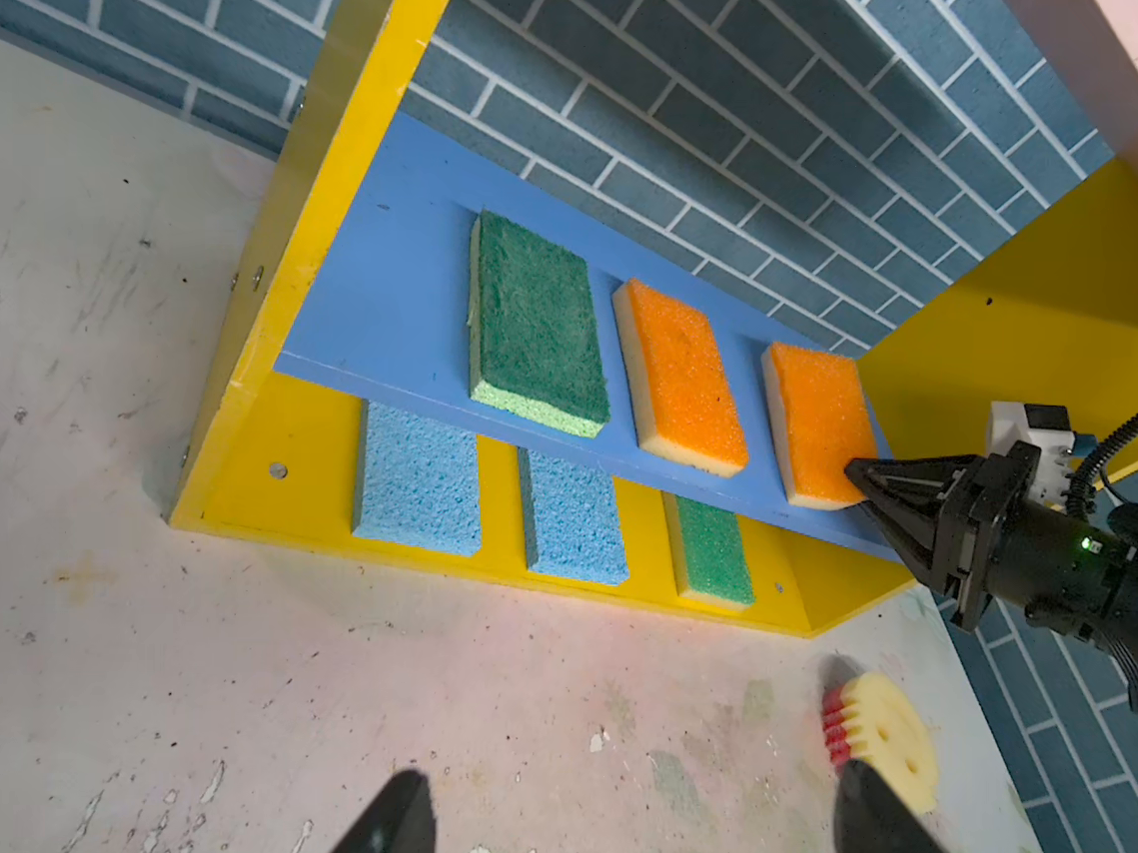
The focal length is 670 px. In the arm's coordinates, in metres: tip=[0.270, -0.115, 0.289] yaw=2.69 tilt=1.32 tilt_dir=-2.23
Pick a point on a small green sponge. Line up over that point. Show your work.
Small green sponge: pixel (529, 310)
Spot straight below the gripper: below the picture
Error right in the picture ≈ 0.032 m
Error up in the picture ≈ 0.247 m
Picture right, in the arm's axes = (cos(yaw), sin(yaw)) = (cos(2.69), sin(2.69)) = (-0.900, 0.436)
Picture up, in the arm's axes = (-sin(yaw), cos(yaw)) = (-0.436, -0.900)
Move = error right × picture right + error up × picture up = 0.032 × (-0.900, 0.436) + 0.247 × (-0.436, -0.900) = (-0.136, -0.208) m
Goal = tip + move = (0.270, -0.115) + (-0.136, -0.208) = (0.134, -0.323) m
Distance to move = √((-0.136)² + (-0.208)²) = 0.249 m
Lined up before moving (within 0.02 m)? 0.249 ≥ 0.02, so no
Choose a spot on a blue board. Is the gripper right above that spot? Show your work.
Blue board: pixel (376, 339)
Spot straight below the gripper: below the picture
Error right in the picture ≈ -0.028 m
Error up in the picture ≈ 0.201 m
Picture right, in the arm's axes = (cos(yaw), sin(yaw)) = (cos(2.69), sin(2.69)) = (-0.900, 0.436)
Picture up, in the arm's axes = (-sin(yaw), cos(yaw)) = (-0.436, -0.900)
Move = error right × picture right + error up × picture up = -0.028 × (-0.900, 0.436) + 0.201 × (-0.436, -0.900) = (-0.062, -0.193) m
Goal = tip + move = (0.270, -0.115) + (-0.062, -0.193) = (0.208, -0.308) m
Distance to move = √((-0.062)² + (-0.193)²) = 0.203 m
Lined up (within 0.02 m)? 0.203 ≥ 0.02, so no
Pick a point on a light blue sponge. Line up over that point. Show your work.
Light blue sponge: pixel (416, 496)
Spot straight below the gripper: below the picture
Error right in the picture ≈ 0.043 m
Error up in the picture ≈ 0.224 m
Picture right, in the arm's axes = (cos(yaw), sin(yaw)) = (cos(2.69), sin(2.69)) = (-0.900, 0.436)
Picture up, in the arm's axes = (-sin(yaw), cos(yaw)) = (-0.436, -0.900)
Move = error right × picture right + error up × picture up = 0.043 × (-0.900, 0.436) + 0.224 × (-0.436, -0.900) = (-0.136, -0.183) m
Goal = tip + move = (0.270, -0.115) + (-0.136, -0.183) = (0.134, -0.298) m
Distance to move = √((-0.136)² + (-0.183)²) = 0.228 m
Lined up before moving (within 0.02 m)? 0.228 ≥ 0.02, so no
